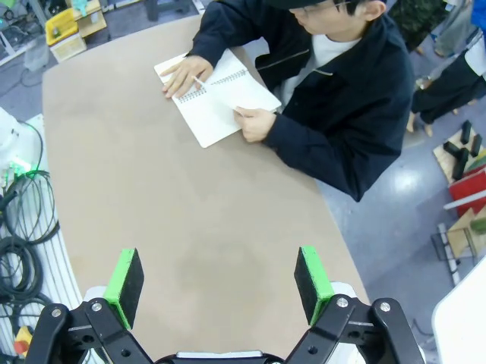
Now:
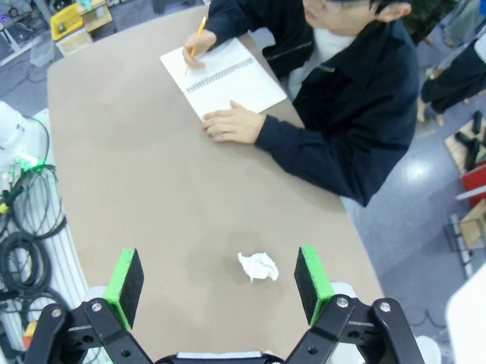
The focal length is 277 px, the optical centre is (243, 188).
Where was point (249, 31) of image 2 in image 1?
[242, 44]
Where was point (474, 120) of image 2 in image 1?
[462, 130]
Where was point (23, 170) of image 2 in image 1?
[16, 175]
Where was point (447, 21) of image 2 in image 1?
[438, 31]
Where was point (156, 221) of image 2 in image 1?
[148, 228]
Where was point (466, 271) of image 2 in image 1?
[454, 279]
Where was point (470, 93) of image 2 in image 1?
[459, 103]
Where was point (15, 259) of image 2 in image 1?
[7, 264]
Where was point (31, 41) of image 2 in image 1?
[25, 44]
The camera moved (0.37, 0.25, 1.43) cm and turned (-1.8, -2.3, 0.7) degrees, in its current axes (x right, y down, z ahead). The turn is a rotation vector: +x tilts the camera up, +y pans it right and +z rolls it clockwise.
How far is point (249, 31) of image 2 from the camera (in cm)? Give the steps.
Same point in image 1: (242, 44)
Lens distortion: too large to triangulate
Depth ≈ 70.2 cm
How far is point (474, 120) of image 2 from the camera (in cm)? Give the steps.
Same point in image 1: (462, 130)
Lens distortion: too large to triangulate
Depth ≈ 177.8 cm
